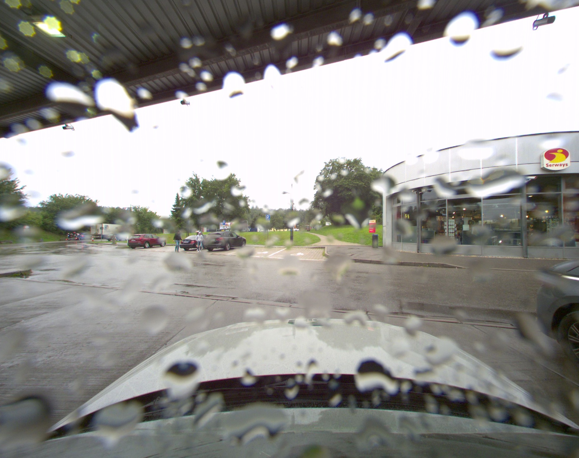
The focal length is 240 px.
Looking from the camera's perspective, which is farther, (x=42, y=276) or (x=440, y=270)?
(x=42, y=276)

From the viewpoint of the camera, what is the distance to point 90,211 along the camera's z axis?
64.7m

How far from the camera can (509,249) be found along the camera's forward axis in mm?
10499

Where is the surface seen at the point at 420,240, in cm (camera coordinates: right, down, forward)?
(749, 65, 1330)

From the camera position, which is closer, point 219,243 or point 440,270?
point 440,270

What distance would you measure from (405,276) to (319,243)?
15.8 metres

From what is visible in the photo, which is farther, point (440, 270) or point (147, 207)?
point (147, 207)

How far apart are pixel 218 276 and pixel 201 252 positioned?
12434 millimetres

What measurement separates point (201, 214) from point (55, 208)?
31392 millimetres

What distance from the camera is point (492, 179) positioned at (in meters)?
10.9

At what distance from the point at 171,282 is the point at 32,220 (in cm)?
6196

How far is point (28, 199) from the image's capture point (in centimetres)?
4730

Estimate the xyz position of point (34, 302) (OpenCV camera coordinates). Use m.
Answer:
(-5.49, 1.57, 5.57)

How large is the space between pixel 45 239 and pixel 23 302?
63162 mm

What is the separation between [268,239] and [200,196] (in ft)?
113

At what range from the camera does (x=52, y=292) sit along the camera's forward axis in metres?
6.60

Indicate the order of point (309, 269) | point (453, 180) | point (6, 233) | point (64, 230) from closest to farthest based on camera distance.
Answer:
point (309, 269), point (453, 180), point (6, 233), point (64, 230)

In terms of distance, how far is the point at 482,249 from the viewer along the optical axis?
11.0m

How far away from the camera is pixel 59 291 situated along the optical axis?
262 inches

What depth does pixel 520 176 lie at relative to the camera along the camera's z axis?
10338 mm

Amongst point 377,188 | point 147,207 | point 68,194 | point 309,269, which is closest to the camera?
point 309,269

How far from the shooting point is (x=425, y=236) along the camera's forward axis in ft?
44.7

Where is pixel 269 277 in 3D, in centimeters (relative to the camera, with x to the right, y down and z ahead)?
(-65, 155, 791)
